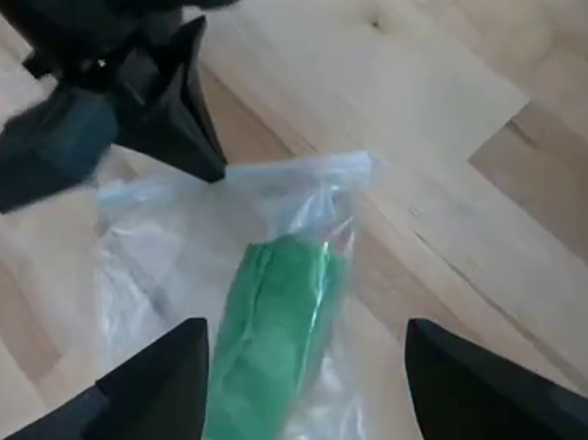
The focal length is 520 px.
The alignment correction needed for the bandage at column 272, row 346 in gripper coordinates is 0.2 in left and 2.5 in down.
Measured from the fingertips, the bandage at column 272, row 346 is 4.8 in away.
